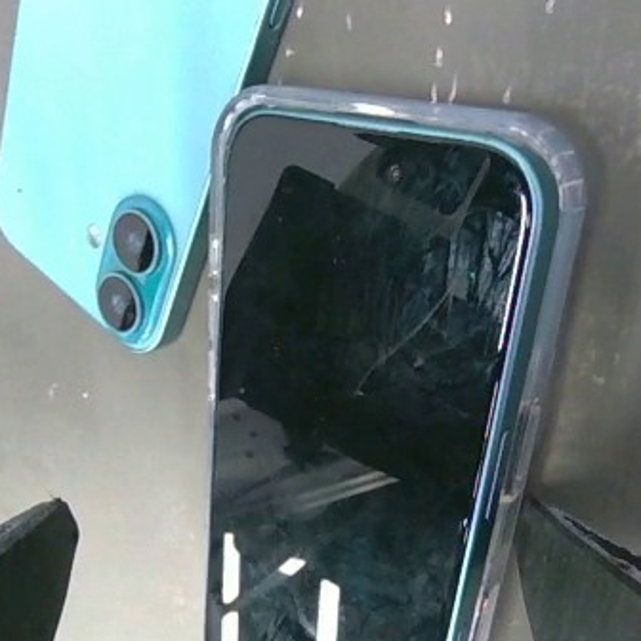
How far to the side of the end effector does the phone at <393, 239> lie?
Best guess: 1.7 cm right.
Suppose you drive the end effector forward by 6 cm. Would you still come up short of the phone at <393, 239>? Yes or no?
no
